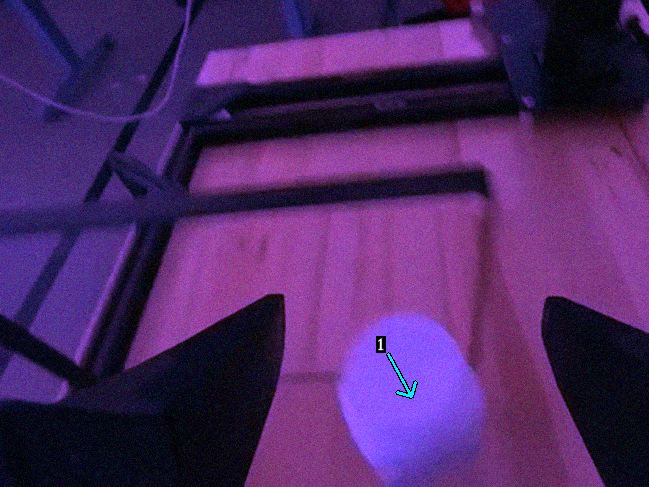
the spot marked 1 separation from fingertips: 0.041 m
